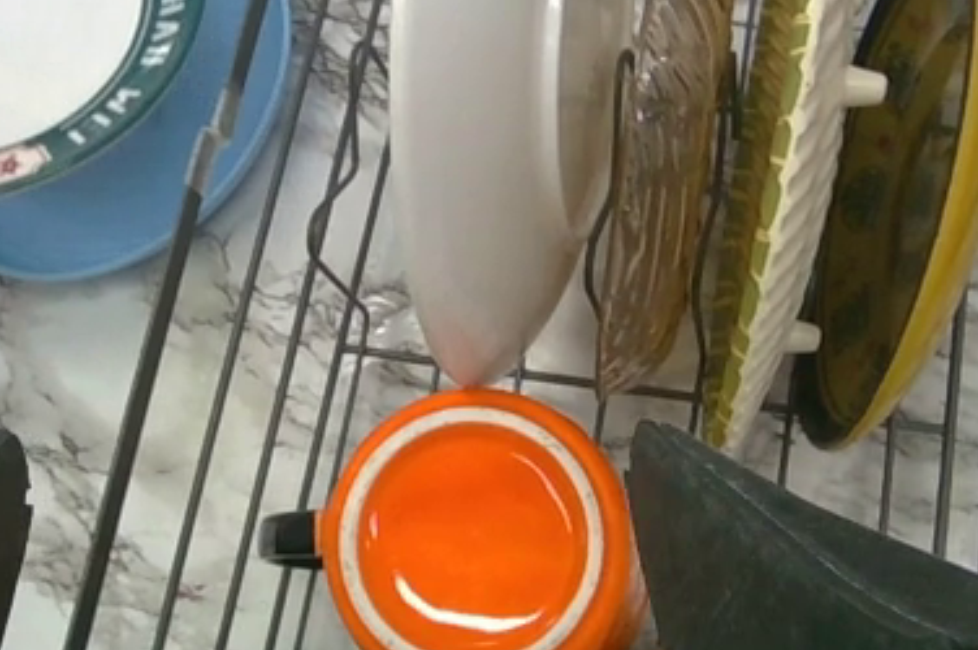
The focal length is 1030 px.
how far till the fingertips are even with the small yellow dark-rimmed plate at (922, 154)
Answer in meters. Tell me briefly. Still 0.097 m.
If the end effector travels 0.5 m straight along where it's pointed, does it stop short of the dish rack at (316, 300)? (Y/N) N
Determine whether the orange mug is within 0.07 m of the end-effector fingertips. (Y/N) N
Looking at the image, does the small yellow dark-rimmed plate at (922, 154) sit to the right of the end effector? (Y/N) Y
